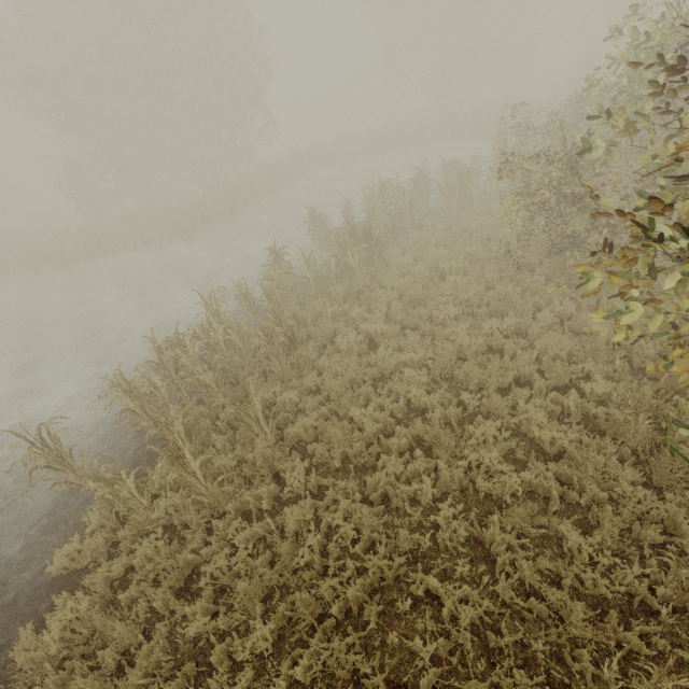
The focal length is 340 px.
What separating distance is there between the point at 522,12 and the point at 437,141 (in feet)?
55.5

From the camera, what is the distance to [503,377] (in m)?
6.32

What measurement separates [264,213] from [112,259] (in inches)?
385

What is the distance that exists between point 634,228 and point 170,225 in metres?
22.9

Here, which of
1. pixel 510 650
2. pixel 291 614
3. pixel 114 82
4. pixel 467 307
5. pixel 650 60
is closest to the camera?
pixel 510 650

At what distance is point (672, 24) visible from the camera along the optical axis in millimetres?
6020

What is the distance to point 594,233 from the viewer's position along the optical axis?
7.70 m

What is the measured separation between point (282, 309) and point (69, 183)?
2643cm

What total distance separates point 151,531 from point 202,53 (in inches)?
1185

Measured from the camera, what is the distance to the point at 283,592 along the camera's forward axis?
4742 millimetres

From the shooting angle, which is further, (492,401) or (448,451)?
(492,401)

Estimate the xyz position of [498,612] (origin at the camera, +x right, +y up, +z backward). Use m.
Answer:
(1.83, -3.17, -4.08)

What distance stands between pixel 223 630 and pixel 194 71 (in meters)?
30.5

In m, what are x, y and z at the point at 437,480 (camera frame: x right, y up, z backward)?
(1.41, -2.06, -5.21)

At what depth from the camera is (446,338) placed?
26.2 ft

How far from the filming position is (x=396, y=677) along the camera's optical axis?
3834mm

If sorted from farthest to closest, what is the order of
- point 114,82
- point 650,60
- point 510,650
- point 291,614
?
1. point 114,82
2. point 650,60
3. point 291,614
4. point 510,650

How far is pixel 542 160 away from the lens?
7.71 m

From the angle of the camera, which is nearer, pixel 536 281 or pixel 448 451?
pixel 448 451

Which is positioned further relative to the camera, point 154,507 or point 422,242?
point 422,242

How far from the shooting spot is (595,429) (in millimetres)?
5617

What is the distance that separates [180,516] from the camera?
228 inches

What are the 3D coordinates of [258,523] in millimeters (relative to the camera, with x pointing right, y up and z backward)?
(-1317, -2758, -5301)
